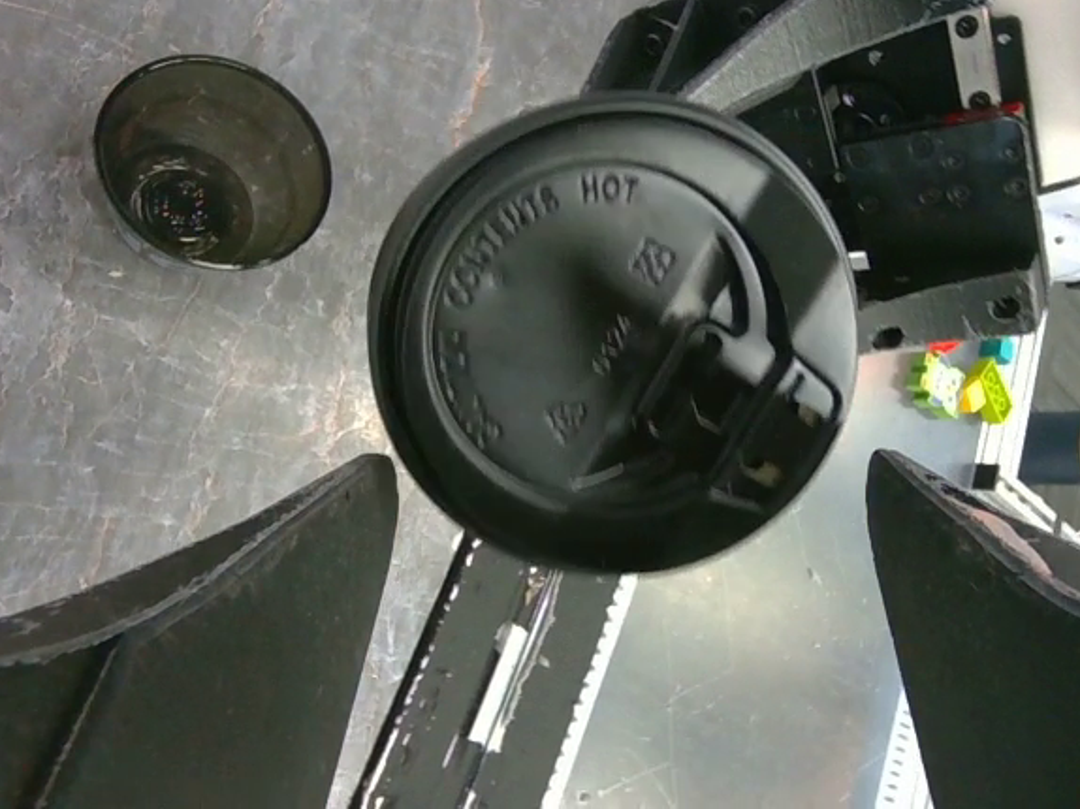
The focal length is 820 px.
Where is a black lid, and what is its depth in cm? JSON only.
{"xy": [616, 311], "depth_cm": 12.3}
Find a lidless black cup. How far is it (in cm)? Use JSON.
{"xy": [211, 158], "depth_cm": 40.9}
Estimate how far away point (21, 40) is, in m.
0.37
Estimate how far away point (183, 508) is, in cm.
39.6
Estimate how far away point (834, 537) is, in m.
0.70
